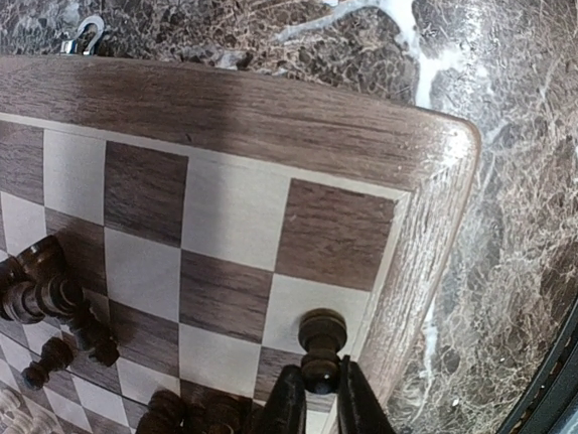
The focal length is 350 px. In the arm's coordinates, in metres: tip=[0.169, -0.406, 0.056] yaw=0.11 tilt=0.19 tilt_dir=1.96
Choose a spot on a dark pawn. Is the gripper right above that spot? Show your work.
Dark pawn: pixel (56, 355)
Spot straight below the gripper: (326, 304)
Gap right in the picture ≈ -0.118 m
Gap up in the picture ≈ -0.019 m
Picture right, in the arm's axes = (cos(yaw), sin(yaw)) = (cos(0.11), sin(0.11)) = (0.994, 0.110)
Picture up, in the arm's axes = (-sin(yaw), cos(yaw)) = (-0.110, 0.994)
Move = gap right · picture right + gap up · picture up = -0.118 · (0.994, 0.110) + (-0.019) · (-0.110, 0.994) = (-0.115, -0.032) m
Goal = tip + move = (0.169, -0.406) + (-0.115, -0.032) = (0.054, -0.438) m
Length of the move = √((-0.115)² + (-0.032)²) = 0.119 m
Lined up (within 0.02 m)? 0.119 ≥ 0.02, so no
